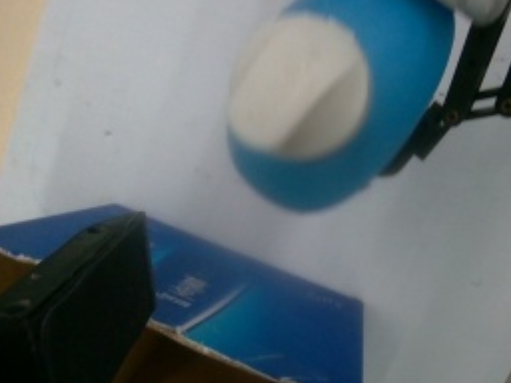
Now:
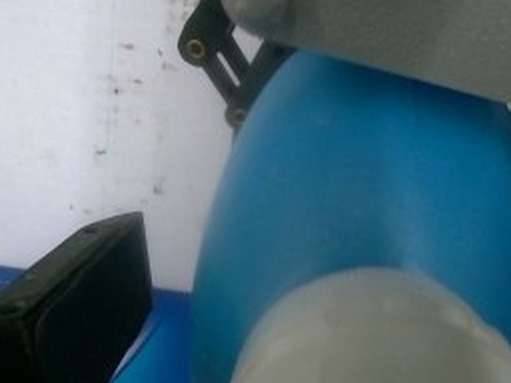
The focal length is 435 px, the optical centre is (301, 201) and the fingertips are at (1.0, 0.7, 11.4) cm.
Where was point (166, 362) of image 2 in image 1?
[258, 309]
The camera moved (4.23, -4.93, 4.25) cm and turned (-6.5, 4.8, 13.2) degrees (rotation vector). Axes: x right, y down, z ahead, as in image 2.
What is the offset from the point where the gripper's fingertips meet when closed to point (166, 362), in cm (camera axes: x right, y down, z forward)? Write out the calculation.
Match in image 1: (258, 309)
Lens distortion: small
With the camera's turn undone = (258, 309) rotated by (6.5, -4.8, -13.2) degrees = (242, 270)
Shift in y = 270 - 362 = -92 px
Pixels from centre = 270 - 201 = 69 px
Depth = (focal length * move down - pixels from centre * move ahead) / shift = (435 * (-4.93) - 69 * 4.25) / (-92) = (-2144.55 - 293.25) / (-92) = -2437.8 / (-92) = 26.5 cm
Right of the camera = (x - centre x) * depth / focal length = (166 - 301) * 26.5 / 435 = -8.2 cm
Down from the camera = (y - centre y) * depth / focal length = (362 - 201) * 26.5 / 435 = 9.8 cm
Offset = (right, down, depth) - fingertips = (-8.2, 9.8, 26.5) - (1.0, 0.7, 11.4) = (-9.2, 9.1, 15.1) cm
Would the fingertips close on that exact spot? no
